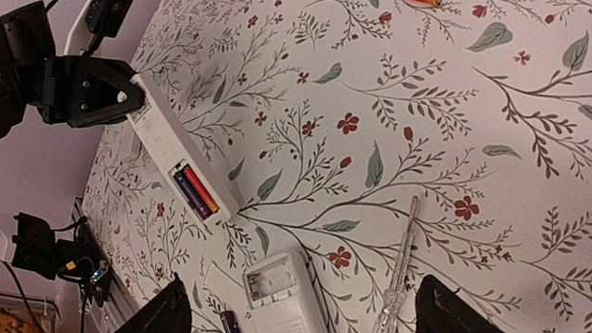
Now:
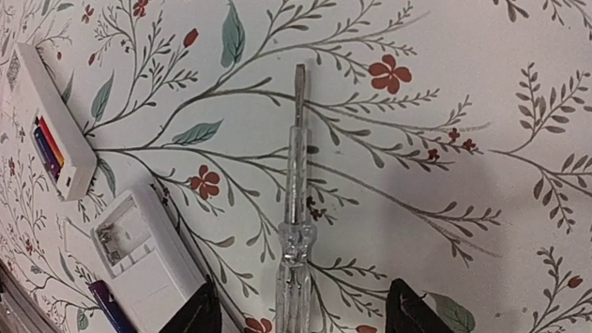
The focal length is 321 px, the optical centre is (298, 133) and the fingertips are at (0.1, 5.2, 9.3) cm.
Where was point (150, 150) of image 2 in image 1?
[304, 230]
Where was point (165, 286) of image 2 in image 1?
[294, 319]
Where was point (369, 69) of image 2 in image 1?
[454, 204]
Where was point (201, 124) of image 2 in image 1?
[345, 220]
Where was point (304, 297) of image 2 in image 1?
out of view
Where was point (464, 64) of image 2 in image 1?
[512, 205]
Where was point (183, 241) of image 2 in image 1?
[315, 292]
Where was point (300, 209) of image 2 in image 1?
[400, 282]
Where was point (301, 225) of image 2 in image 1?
[398, 292]
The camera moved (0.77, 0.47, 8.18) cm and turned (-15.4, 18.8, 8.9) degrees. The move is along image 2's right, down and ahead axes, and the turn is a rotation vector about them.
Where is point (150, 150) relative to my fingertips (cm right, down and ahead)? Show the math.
Match in image 1: (304, 230)
Lens distortion: too large to triangulate
Depth ≈ 14.6 cm
Right of the camera ≈ -7.2 cm
Down from the camera ≈ 0.8 cm
From the fingertips = (right, down, depth) − fingertips = (-7.2, 0.8, 14.6) − (0.1, 5.2, 9.3) = (-7.3, -4.4, 5.3) cm
Between the fingers? no
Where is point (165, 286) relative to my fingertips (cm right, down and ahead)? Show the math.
Match in image 1: (294, 319)
Lens distortion: too large to triangulate
Depth ≈ 12.2 cm
Right of the camera ≈ -5.8 cm
Down from the camera ≈ 6.7 cm
From the fingertips = (right, down, depth) − fingertips = (-5.8, 6.7, 12.2) − (0.1, 5.2, 9.3) = (-5.9, 1.5, 2.9) cm
Between the fingers? no
